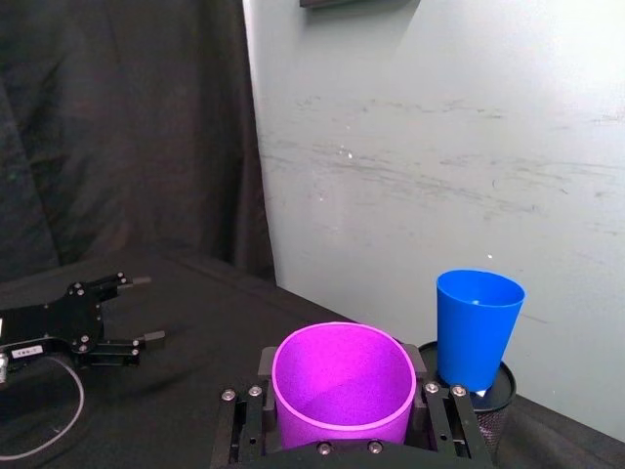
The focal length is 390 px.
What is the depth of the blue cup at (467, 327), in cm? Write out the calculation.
Actual span ≈ 5.4 cm
Opposite edges: (437, 316), (508, 343)
Span in pixels = √((508 − 437)² + (343 − 316)²) = 76 px
Distance from the camera = focal length × actual span / span in pixels = 390 × 5.4 / 76 = 27.7 cm
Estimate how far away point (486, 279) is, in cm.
32.1
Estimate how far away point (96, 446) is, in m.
0.363
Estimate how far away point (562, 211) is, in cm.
58.3
